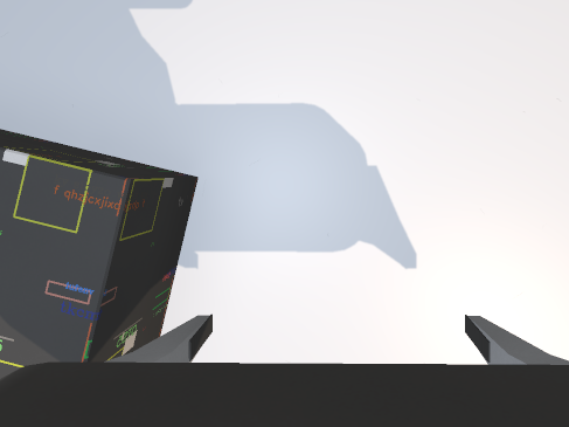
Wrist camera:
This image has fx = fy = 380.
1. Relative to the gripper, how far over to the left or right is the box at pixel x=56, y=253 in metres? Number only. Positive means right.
-0.102
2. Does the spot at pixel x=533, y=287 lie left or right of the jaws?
right
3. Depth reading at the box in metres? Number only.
0.136
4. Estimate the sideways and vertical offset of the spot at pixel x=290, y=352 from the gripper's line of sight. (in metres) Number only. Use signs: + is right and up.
[-0.025, -0.033]
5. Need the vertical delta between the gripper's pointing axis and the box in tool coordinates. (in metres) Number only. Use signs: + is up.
0.035
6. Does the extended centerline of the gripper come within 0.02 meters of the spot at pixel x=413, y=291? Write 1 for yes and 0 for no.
0
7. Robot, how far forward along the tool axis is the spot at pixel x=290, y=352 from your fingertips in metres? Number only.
0.039
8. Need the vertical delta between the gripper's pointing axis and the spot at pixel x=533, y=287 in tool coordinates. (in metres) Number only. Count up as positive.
0.003
